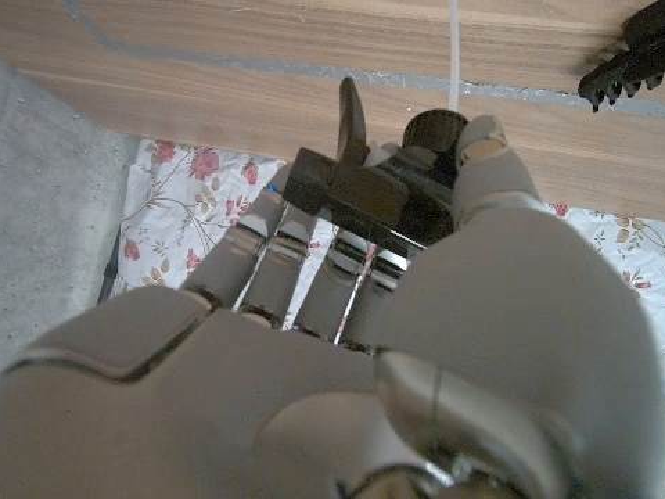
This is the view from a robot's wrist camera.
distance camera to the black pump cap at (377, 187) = 11 cm
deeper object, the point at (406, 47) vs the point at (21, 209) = the point at (21, 209)
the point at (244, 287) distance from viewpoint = 11 cm
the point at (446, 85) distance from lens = 32 cm
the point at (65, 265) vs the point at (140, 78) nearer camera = the point at (140, 78)
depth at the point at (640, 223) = 54 cm
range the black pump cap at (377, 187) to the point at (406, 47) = 24 cm
